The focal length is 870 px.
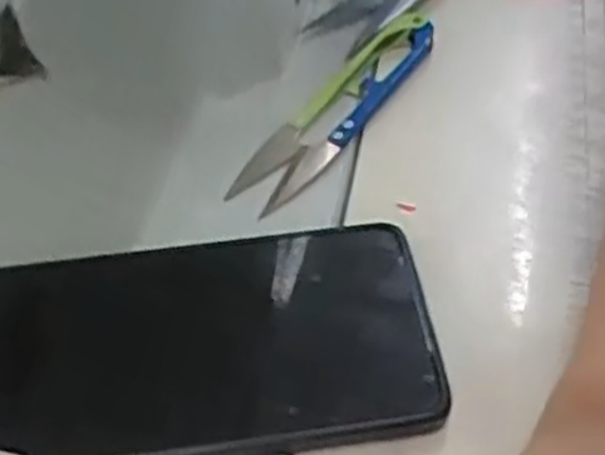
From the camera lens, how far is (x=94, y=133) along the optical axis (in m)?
0.380

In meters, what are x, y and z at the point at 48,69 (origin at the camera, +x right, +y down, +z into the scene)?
(-0.105, -0.065, 0.364)

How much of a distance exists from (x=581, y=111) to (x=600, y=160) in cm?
3.1

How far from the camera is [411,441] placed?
9.96 inches

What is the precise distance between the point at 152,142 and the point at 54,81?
0.047 meters

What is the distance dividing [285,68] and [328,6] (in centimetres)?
3.9

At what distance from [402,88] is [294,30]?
0.051m

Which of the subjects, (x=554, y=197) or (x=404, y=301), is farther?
(x=554, y=197)

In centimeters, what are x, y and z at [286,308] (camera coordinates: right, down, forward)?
(-0.5, 2.7, 28.5)

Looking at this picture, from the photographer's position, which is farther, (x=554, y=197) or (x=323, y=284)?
(x=554, y=197)

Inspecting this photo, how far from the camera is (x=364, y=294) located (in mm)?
282

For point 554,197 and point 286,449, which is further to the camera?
point 554,197

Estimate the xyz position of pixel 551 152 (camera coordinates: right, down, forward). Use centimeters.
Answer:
(9.5, -2.8, 33.0)

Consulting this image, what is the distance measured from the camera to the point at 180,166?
32.4cm

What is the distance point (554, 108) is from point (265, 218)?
0.128 metres

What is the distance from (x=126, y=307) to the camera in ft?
0.936

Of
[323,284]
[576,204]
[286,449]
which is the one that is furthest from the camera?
[576,204]

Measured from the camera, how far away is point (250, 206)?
31.4 cm

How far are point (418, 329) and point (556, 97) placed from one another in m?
0.128

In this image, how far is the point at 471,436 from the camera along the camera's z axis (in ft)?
0.840

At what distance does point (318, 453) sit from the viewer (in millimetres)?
250

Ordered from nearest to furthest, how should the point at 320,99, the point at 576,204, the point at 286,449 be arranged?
the point at 286,449 < the point at 576,204 < the point at 320,99
